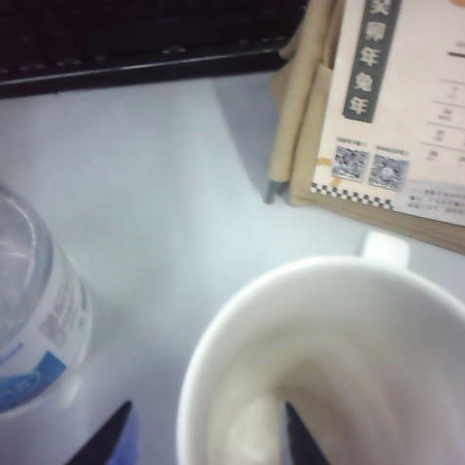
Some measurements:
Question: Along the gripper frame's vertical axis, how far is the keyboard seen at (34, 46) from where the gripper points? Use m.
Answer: The TCP, moving up or down in the gripper's own frame to center on the keyboard seen at (34, 46), needs to go 0.046 meters up.

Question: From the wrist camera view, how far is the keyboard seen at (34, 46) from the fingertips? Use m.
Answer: My estimate: 0.295 meters.

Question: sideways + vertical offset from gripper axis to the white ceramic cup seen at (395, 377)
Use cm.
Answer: It's 5.8 centimeters to the right and 3.6 centimeters down.

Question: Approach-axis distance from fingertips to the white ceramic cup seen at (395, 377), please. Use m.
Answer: 0.043 meters forward.

